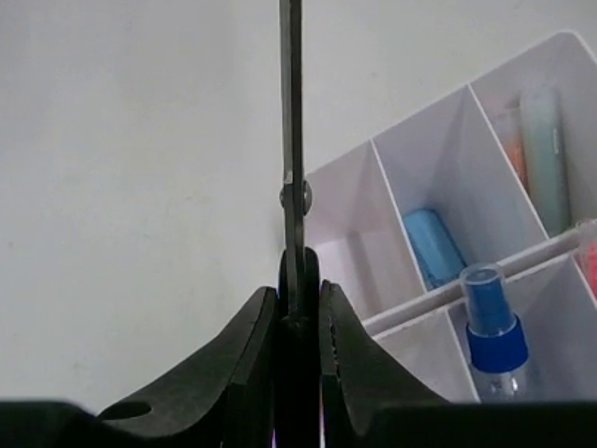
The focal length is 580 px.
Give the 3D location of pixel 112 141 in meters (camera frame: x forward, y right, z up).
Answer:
(0.449, -0.142, 0.063)

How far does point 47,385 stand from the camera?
0.349 meters

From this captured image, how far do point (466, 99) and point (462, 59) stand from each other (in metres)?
0.181

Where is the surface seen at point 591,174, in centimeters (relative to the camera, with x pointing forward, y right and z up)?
(26.3, 13.6, 2.3)

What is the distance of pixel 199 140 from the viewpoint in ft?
1.435

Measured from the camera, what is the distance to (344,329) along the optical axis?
4.31 inches

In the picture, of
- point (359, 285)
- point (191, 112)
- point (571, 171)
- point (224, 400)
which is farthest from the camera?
point (191, 112)

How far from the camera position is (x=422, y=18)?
47.5cm

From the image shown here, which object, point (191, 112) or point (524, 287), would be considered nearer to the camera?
point (524, 287)

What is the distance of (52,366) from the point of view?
35.5 centimetres

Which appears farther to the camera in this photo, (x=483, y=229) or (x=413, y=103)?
(x=413, y=103)

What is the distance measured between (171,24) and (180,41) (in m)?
0.027

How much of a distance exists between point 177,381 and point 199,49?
0.446 metres

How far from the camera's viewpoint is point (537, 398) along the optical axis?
0.774 feet

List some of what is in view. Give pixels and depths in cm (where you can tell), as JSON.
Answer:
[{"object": "clear blue-capped bottle", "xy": [494, 345]}, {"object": "blue highlighter", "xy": [435, 247], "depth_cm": 34.0}]

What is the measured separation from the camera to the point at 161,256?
387mm

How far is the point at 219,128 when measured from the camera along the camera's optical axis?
44.1 centimetres

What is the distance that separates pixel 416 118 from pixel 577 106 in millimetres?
75
